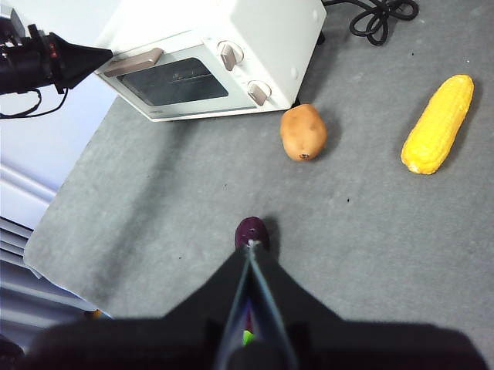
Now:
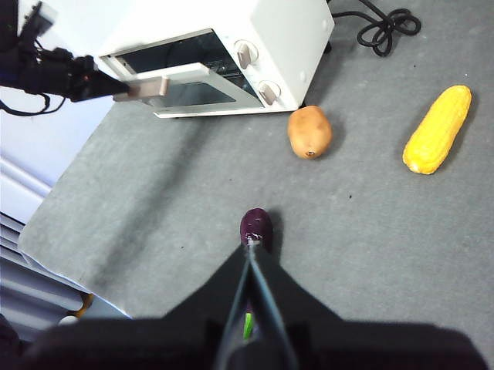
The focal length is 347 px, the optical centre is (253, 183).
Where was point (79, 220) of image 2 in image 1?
[80, 230]
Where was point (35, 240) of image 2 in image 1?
[40, 253]
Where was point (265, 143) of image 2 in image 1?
[260, 145]
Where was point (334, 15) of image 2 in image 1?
[326, 3]
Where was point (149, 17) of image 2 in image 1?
[131, 20]
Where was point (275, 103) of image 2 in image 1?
[267, 103]
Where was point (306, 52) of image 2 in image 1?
[296, 46]
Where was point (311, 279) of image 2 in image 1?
[310, 291]
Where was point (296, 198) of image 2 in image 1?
[292, 203]
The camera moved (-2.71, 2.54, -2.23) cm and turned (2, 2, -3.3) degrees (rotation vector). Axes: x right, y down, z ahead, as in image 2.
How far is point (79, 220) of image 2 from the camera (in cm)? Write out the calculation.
Same point in image 1: (80, 230)
Lens distortion: small
Corrected for the turn = (80, 230) rotated by (-2, -2, 3.3) degrees = (61, 233)
Disparity in x = 61 − 79 = -18 px
Pixels from centre = 61 − 253 = -192 px
Depth = (focal length × move right − pixels from centre × move ahead) ÷ disparity = (347 × (-2.71) − (-192) × (-2.23)) ÷ (-18) = (-940.37 − 428.16) ÷ (-18) = -1368.53 ÷ (-18) = 76.0 cm
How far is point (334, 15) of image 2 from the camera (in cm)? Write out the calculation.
Same point in image 1: (326, 3)
Lens distortion: small
Corrected for the turn = (326, 3) rotated by (-2, -2, 3.3) degrees = (322, 23)
Disparity in x = 322 − 334 = -12 px
Pixels from centre = 322 − 253 = 69 px
Depth = (focal length × move right − pixels from centre × move ahead) ÷ disparity = (347 × (-2.71) − 69 × (-2.23)) ÷ (-12) = (-940.37 − (-153.87)) ÷ (-12) = -786.5 ÷ (-12) = 65.5 cm
